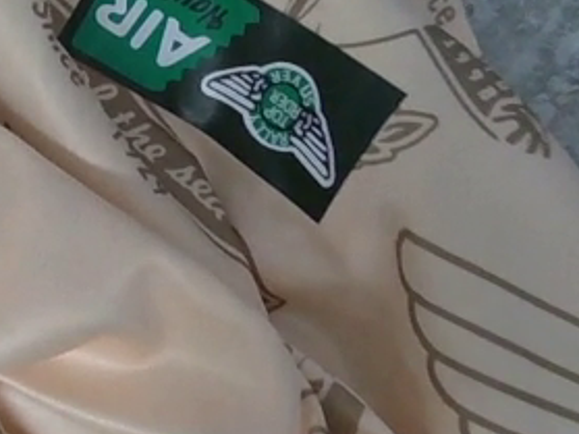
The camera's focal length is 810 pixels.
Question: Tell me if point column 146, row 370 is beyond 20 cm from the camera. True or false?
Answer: False.

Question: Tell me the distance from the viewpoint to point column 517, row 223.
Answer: It's 17.7 cm away.

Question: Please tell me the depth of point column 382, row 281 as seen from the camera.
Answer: Point column 382, row 281 sits about 17.9 cm away.

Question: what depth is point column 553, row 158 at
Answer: I'd say 18.1 cm.

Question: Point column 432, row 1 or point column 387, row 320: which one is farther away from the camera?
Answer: Looks like point column 432, row 1.

